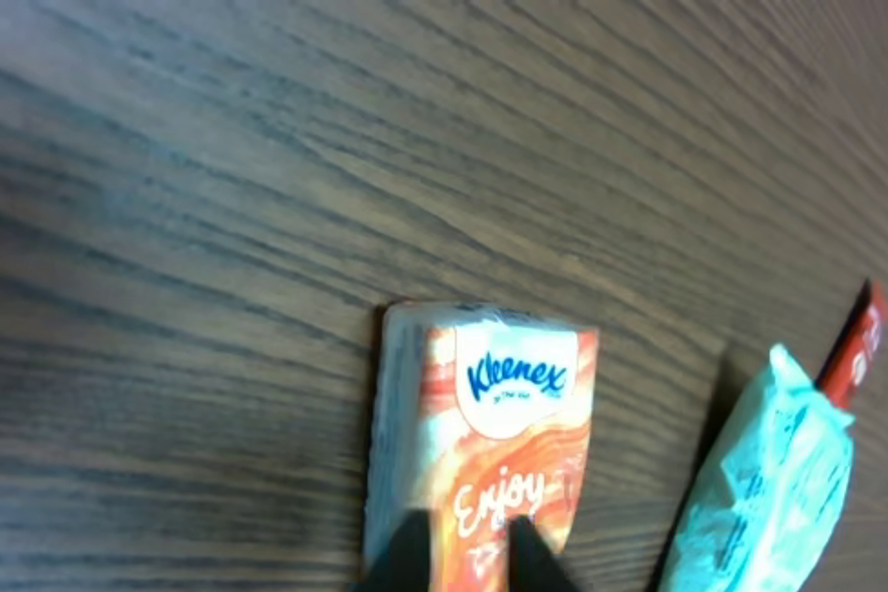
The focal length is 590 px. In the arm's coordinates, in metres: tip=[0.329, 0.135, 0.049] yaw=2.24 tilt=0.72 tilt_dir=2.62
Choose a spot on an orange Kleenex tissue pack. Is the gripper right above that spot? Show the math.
Orange Kleenex tissue pack: pixel (486, 410)
Spot straight below the gripper: (322, 443)
Error right in the picture ≈ 0.024 m
Error up in the picture ≈ 0.011 m
Picture right, in the arm's axes = (cos(yaw), sin(yaw)) = (cos(2.24), sin(2.24)) = (-0.620, 0.784)
Picture up, in the arm's axes = (-sin(yaw), cos(yaw)) = (-0.784, -0.620)
Move = error right × picture right + error up × picture up = 0.024 × (-0.620, 0.784) + 0.011 × (-0.784, -0.620) = (-0.024, 0.012) m
Goal = tip + move = (0.329, 0.135) + (-0.024, 0.012) = (0.305, 0.147) m
Length of the move = √((-0.024)² + 0.012²) = 0.027 m
Lined up (within 0.02 m)? 0.027 ≥ 0.02, so no
